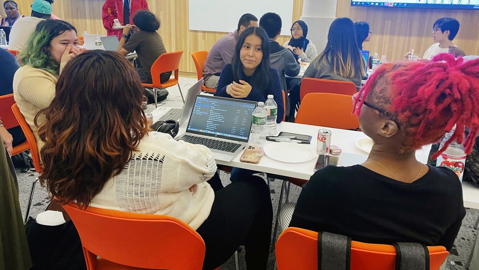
Q1. Depth reading at the open laptop at pixel [220, 125]?
A1. 193 centimetres

Q2. When you look at this picture and think about how far things are from the camera, which would you say is nearer, the stylus pen at pixel [289, 141] or the gold necklace?
A2. The gold necklace

Q3. is the camera less than 120 centimetres away from the white paper plate at pixel [289, 152]
Write 1 for yes and 0 for no.
A3. 0

Q4. Estimate depth: the laptop keyboard at pixel [212, 143].
A4. 186 centimetres

Q5. Is the gap between the camera and the spot at pixel [91, 176] smaller than 56 centimetres? Write 1 for yes and 0 for no.
A5. 0

Q6. For this image, determine the depth of the spot at pixel [125, 79].
A6. 136 centimetres

Q7. Compute the depth of the spot at pixel [395, 230] in camera coordinates.
A7. 120 centimetres

